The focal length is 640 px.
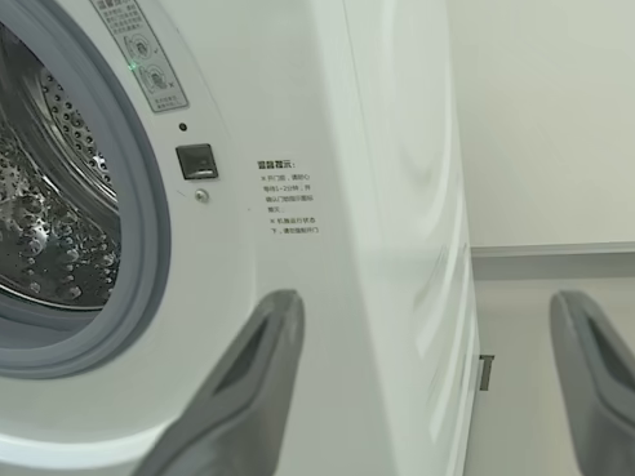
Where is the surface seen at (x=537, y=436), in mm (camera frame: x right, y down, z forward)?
(273, 249, 753)

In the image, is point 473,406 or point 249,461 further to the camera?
point 473,406

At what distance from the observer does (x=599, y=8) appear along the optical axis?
85.4 centimetres

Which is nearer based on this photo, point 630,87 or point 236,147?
point 236,147

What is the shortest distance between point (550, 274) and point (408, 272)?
715 mm

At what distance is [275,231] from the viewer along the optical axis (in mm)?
371

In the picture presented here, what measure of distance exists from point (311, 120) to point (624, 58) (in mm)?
730

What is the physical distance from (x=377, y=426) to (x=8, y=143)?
1.704 ft

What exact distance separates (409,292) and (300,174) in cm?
16.5

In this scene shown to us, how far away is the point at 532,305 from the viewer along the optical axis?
1.013m

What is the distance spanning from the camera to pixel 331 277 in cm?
37.6

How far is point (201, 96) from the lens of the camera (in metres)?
0.366

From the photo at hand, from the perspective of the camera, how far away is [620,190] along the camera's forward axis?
3.155 feet

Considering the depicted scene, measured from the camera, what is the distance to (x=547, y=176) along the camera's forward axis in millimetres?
980

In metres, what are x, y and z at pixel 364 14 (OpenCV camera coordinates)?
(0.027, -0.128, 0.362)

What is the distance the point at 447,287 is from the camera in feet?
2.062

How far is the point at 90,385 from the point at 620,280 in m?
0.873

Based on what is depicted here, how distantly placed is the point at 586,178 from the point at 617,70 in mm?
174

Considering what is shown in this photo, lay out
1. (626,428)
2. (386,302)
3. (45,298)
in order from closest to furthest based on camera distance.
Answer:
(626,428) < (386,302) < (45,298)

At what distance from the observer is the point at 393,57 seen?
1.374 ft

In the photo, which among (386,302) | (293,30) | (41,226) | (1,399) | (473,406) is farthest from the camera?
(473,406)

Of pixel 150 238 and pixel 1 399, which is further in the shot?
pixel 1 399

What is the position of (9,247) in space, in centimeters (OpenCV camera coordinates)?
(-30.1, 1.0, 65.7)
